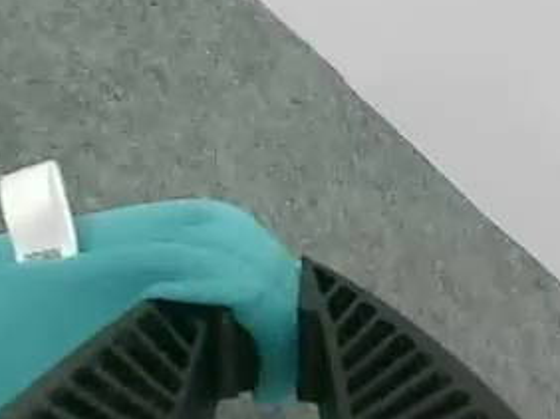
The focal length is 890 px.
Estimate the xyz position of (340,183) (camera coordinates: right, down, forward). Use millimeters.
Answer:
(36, -15, 533)

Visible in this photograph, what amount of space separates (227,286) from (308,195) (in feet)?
1.268

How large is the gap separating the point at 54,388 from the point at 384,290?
43.3 cm

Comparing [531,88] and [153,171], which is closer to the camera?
[153,171]

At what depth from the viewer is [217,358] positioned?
0.125m

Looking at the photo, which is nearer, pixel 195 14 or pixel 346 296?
pixel 346 296

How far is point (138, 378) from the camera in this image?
0.108 meters

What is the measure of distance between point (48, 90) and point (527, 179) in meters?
0.299

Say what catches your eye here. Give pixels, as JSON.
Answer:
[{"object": "white tag", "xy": [36, 211]}, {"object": "shirt", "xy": [189, 263]}]

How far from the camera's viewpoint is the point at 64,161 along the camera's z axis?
1.428 ft

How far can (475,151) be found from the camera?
0.564 meters

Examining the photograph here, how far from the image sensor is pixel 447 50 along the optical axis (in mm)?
517

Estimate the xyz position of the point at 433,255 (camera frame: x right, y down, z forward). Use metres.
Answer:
(0.096, 0.029, 0.560)

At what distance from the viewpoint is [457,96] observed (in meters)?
0.538

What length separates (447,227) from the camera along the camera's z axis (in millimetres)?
575

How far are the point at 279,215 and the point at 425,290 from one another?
0.111 m

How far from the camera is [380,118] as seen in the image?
1.876 ft
